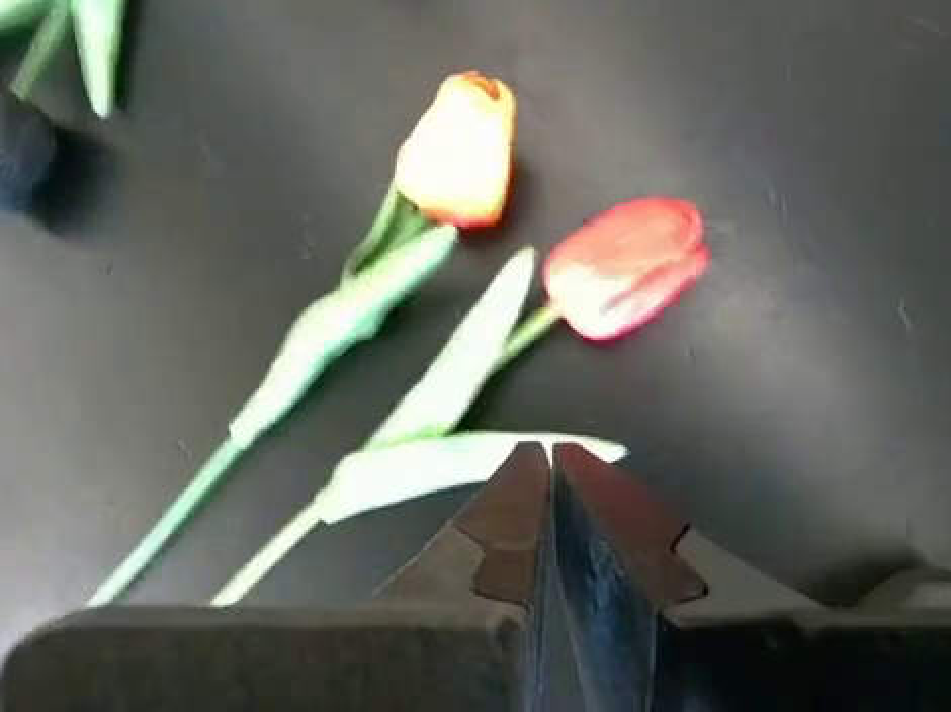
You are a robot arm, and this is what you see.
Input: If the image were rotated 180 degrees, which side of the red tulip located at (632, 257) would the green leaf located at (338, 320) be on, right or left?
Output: right
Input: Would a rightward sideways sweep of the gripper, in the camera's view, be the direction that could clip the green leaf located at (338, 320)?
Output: no
